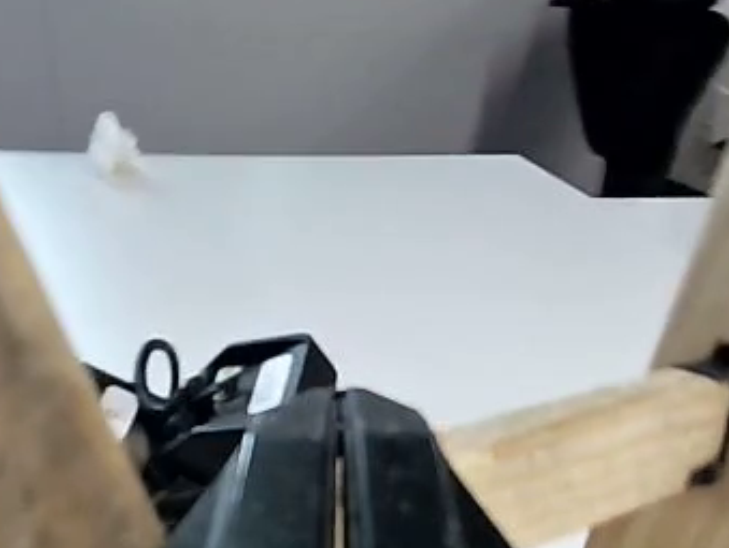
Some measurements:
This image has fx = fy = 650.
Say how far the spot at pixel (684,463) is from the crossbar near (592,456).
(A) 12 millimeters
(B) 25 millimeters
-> B
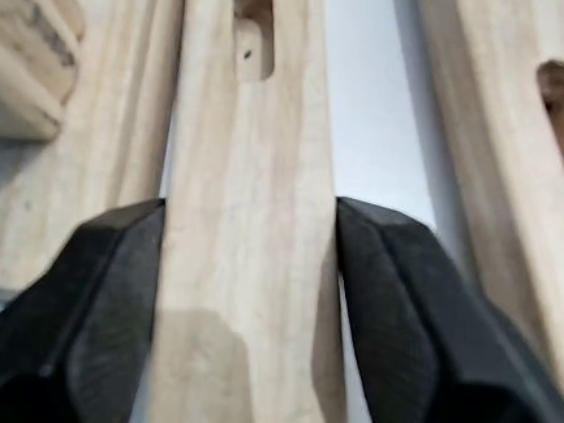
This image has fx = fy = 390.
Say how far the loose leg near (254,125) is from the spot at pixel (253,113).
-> 3 millimeters.
